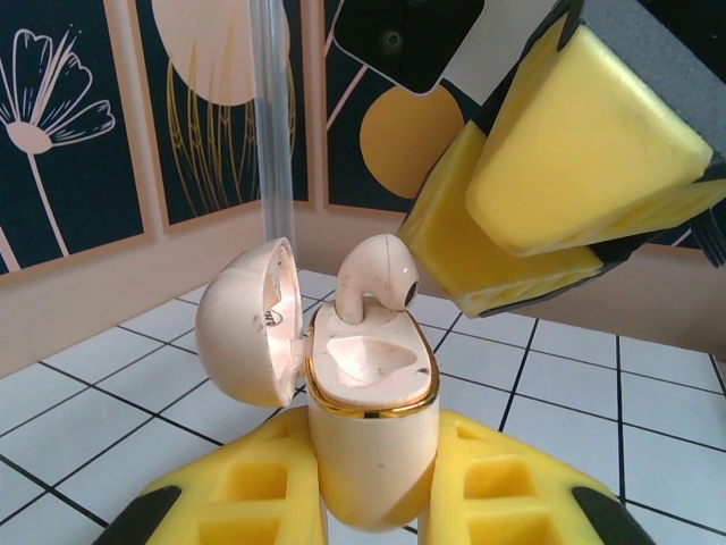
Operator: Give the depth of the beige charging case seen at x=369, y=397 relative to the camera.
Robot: The estimated depth of the beige charging case seen at x=369, y=397 from the camera is 6.6 cm.
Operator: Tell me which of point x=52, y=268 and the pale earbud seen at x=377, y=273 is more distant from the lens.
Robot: Of point x=52, y=268 and the pale earbud seen at x=377, y=273, the one with the larger depth is point x=52, y=268.
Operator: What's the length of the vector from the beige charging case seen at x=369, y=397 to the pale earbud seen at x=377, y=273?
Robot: The segment joining the beige charging case seen at x=369, y=397 and the pale earbud seen at x=377, y=273 has a length of 3.1 cm.
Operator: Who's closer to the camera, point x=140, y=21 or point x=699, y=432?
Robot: Point x=140, y=21 and point x=699, y=432 differ in depth, and the closer of them is point x=699, y=432.
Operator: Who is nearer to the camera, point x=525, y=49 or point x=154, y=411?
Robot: Weighing point x=525, y=49 against point x=154, y=411 for camera distance, the nearer is point x=525, y=49.
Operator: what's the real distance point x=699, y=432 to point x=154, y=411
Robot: The straight-line distance between point x=699, y=432 and point x=154, y=411 is 51.9 cm.
